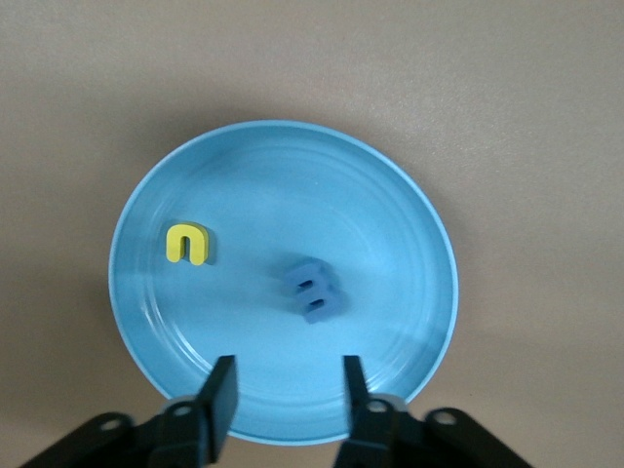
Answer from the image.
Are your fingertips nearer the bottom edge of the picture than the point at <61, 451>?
no
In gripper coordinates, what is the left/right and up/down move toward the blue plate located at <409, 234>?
2.6 inches to the right, 2.1 inches up
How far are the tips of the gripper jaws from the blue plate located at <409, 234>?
~4.0 inches
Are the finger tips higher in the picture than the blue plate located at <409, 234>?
no
